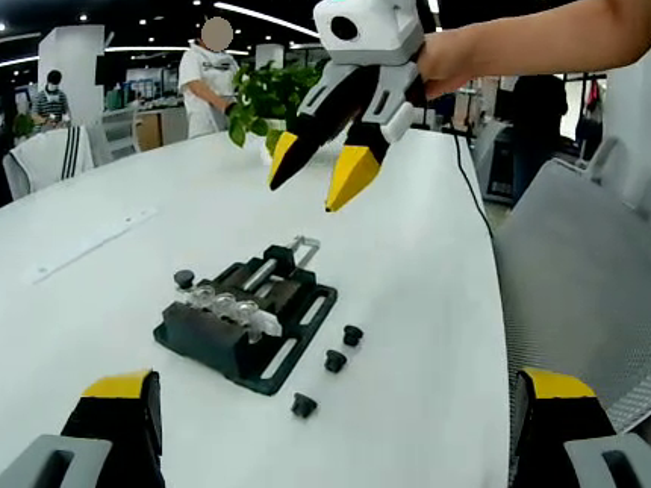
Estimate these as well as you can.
> nearer the camera? the spot at pixel (300, 243) or the spot at pixel (397, 467)
spot at pixel (397, 467)
> Depth-wise, which is further back, the spot at pixel (165, 71) or the spot at pixel (230, 9)?
spot at pixel (165, 71)
> If you measured straight from the spot at pixel (165, 71) to the spot at pixel (409, 440) with a ruler, what would you get in m?
7.003
> Guess how far the spot at pixel (409, 440) is from the lens. In m, please.
0.193
> Can you tell if the spot at pixel (361, 62) is closer to the camera than the spot at pixel (408, 200)? Reply YES or NO.
YES
> how far is the spot at pixel (230, 9) from the spot at pixel (408, 200) in real life
In m, please.
5.913
